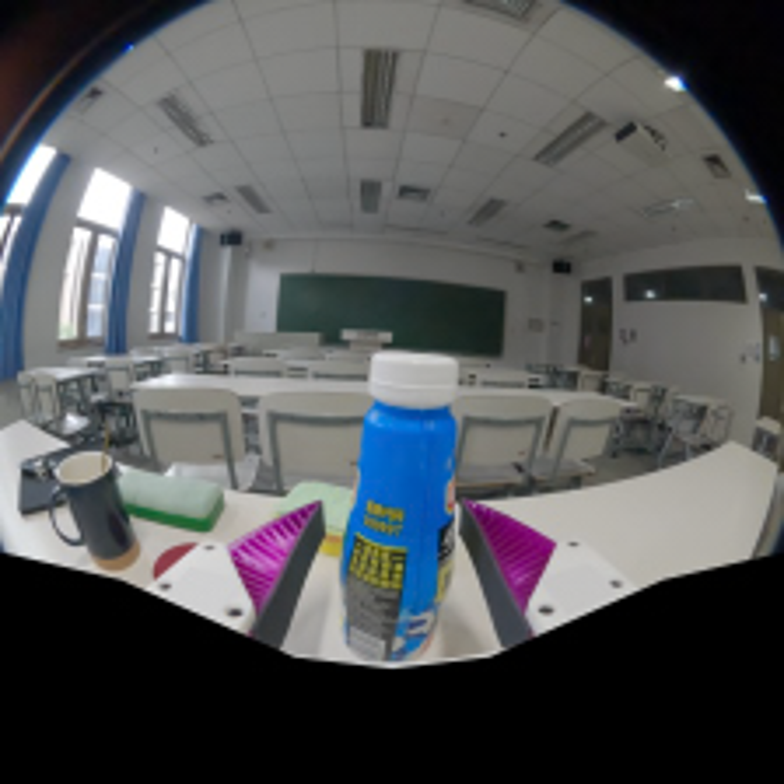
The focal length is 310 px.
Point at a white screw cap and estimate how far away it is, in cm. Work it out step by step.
Position in the image: (414, 379)
Edges: (373, 376), (456, 386)
Apparent size = √((456 − 373)² + (386 − 376)²) = 84 px
True size ≈ 3.4 cm
Distance = focal length × true size ÷ apparent size = 310 × 3.4 ÷ 84 = 12.5 cm
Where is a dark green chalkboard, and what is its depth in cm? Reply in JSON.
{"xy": [390, 306], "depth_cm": 572.5}
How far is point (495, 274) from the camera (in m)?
5.895
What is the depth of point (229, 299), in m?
5.233
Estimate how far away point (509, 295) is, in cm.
598.5
